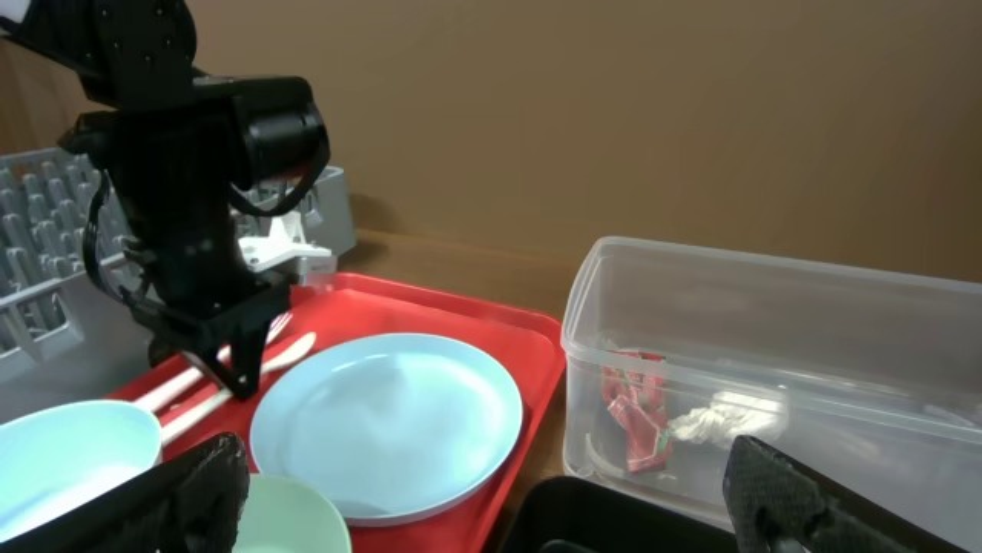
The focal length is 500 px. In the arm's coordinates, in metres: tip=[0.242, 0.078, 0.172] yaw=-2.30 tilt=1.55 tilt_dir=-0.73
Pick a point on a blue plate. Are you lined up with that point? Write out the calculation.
Blue plate: at (387, 423)
Going straight down, the gripper lands: below the picture
Gap right in the picture ≈ -0.068 m
Gap up in the picture ≈ 0.207 m
Picture right, in the arm's axes = (cos(yaw), sin(yaw)) = (cos(-2.30), sin(-2.30)) = (-0.666, -0.746)
Picture up, in the arm's axes = (-sin(yaw), cos(yaw)) = (0.746, -0.666)
Move = gap right × picture right + gap up × picture up = -0.068 × (-0.666, -0.746) + 0.207 × (0.746, -0.666) = (0.200, -0.087) m
New position = tip + move = (0.242, 0.078) + (0.200, -0.087) = (0.442, -0.009) m
Length of the move = √(0.200² + (-0.087)²) = 0.218 m
Lined up (within 0.02 m)? 0.218 ≥ 0.02, so no
